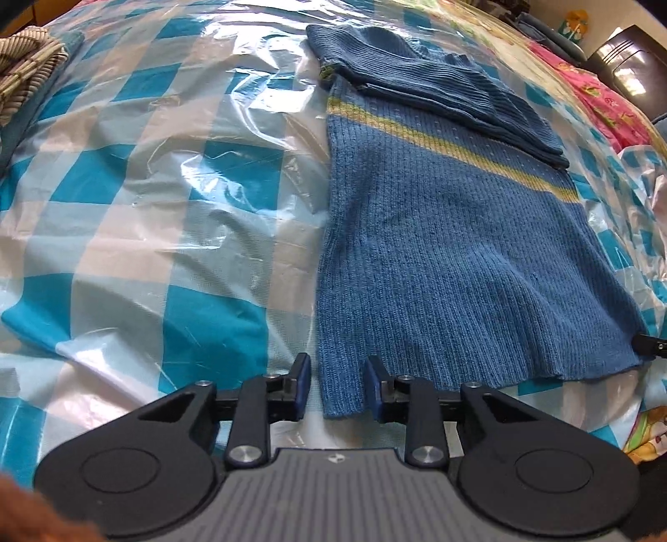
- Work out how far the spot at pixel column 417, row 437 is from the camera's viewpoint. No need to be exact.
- Around 7 centimeters.
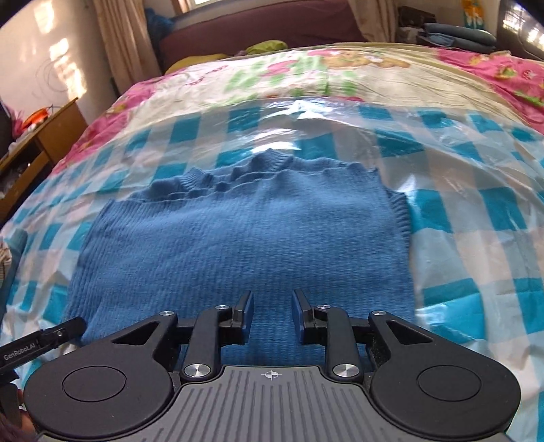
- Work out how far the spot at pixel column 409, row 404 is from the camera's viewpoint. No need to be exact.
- Around 4 centimeters.
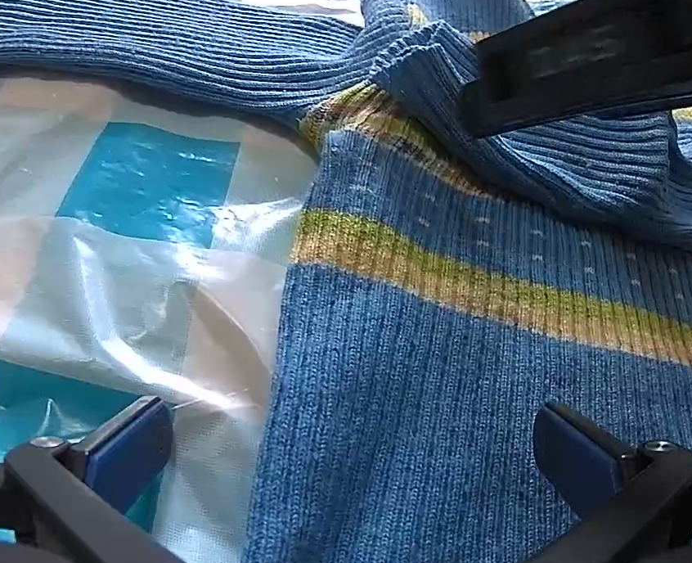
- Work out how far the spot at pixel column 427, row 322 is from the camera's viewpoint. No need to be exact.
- Around 19 centimeters.
